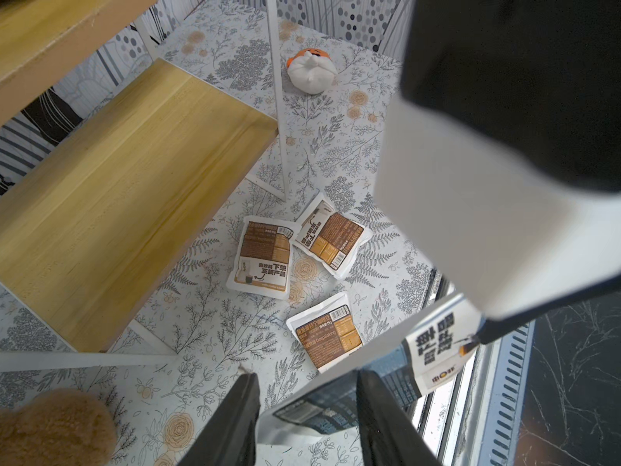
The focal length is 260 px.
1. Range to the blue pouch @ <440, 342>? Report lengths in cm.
around 10.5 centimetres
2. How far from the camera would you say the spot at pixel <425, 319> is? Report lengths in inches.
around 3.7 inches
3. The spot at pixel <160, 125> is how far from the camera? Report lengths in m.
around 0.310 metres
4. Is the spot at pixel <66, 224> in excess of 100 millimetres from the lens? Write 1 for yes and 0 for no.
1
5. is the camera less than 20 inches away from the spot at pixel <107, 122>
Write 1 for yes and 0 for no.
1
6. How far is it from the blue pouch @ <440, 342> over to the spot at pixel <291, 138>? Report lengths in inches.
around 18.3 inches
